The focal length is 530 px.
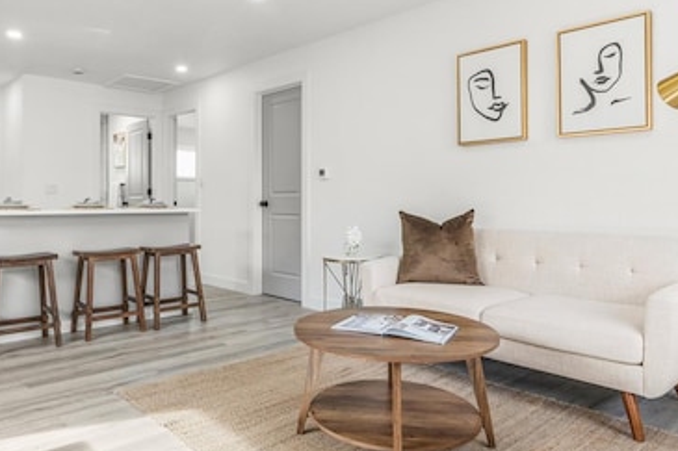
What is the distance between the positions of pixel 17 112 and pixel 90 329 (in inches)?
152

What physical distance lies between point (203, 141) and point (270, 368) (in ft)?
12.5

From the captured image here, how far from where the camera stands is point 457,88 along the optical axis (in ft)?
12.7

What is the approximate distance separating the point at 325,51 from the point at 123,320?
298 centimetres

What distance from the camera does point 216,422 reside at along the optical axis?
241 cm

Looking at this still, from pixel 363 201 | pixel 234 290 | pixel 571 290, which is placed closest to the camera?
pixel 571 290

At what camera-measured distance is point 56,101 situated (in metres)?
6.18

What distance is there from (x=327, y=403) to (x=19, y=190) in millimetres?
5326

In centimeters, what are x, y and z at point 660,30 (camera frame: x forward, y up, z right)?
(302, 108, 175)

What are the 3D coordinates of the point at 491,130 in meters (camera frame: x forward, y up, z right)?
(3.72, 0.66, 1.03)

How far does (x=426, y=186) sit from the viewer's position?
4117mm

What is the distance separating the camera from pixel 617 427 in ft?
8.33

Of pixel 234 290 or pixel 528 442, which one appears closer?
pixel 528 442

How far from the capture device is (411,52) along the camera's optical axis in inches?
165

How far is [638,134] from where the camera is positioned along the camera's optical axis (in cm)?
312

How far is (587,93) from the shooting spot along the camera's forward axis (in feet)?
10.8

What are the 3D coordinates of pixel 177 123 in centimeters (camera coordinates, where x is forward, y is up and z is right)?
(709, 143, -227)

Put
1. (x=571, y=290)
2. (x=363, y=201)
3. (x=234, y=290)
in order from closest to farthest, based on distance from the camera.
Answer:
(x=571, y=290), (x=363, y=201), (x=234, y=290)

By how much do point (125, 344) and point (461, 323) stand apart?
2.45m

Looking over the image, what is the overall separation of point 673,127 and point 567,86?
0.63 metres

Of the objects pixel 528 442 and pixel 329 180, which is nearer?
pixel 528 442

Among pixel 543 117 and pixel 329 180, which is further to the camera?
pixel 329 180

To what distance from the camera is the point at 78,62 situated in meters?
5.42
